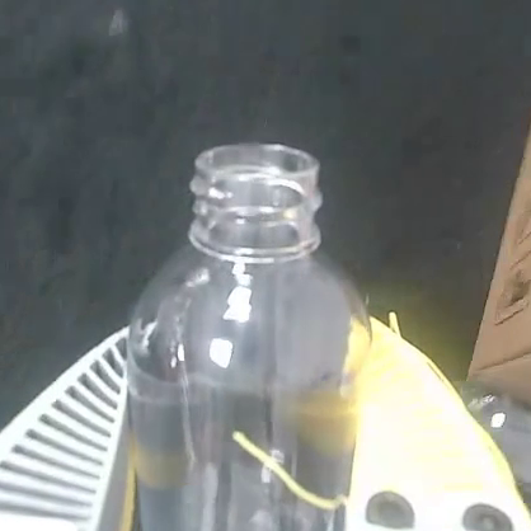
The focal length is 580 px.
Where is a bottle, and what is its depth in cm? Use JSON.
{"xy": [249, 342], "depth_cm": 9.3}
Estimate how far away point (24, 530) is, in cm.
7.2
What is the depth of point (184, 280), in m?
0.10
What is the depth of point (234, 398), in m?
0.09
